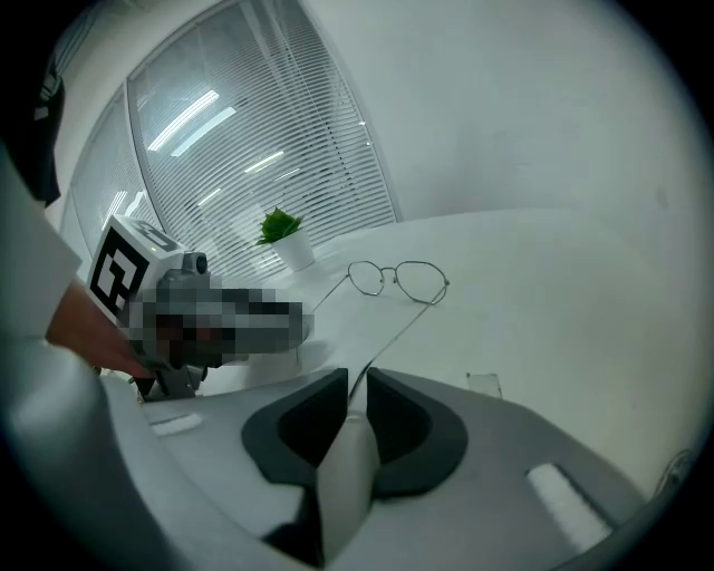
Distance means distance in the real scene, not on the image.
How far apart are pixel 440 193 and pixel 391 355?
2.552 ft

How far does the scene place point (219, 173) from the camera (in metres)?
0.537

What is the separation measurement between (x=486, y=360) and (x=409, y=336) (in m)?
0.068

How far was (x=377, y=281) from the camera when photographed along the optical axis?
25.6 cm

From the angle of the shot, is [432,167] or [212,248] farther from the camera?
[212,248]

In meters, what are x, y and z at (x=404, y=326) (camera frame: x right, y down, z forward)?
(0.046, 0.042, 0.161)

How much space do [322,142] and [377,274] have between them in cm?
66.7

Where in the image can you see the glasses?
[398, 279]

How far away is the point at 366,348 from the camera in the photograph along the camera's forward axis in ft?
0.505

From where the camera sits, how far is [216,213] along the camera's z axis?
0.614 meters

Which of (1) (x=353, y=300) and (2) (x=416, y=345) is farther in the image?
(1) (x=353, y=300)

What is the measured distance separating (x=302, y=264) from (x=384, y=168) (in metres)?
0.558

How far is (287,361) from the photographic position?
6.73 inches

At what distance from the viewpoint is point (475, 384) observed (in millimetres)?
90

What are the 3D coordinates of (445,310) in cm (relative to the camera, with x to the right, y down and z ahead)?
(8.9, 2.7, 15.8)

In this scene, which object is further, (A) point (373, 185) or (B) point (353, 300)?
(A) point (373, 185)

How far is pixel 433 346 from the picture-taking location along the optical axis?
0.428 feet

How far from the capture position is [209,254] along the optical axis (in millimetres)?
691
